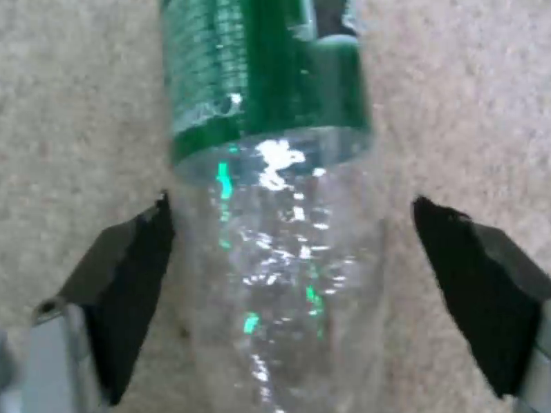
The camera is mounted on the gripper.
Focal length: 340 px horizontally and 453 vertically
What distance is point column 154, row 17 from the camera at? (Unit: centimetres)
12.1
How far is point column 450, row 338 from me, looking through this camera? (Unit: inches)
5.4
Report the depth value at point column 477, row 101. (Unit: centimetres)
15.2
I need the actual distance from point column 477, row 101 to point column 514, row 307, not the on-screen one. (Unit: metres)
0.090
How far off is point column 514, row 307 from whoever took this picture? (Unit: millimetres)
87
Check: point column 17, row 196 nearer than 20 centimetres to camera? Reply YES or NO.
YES.
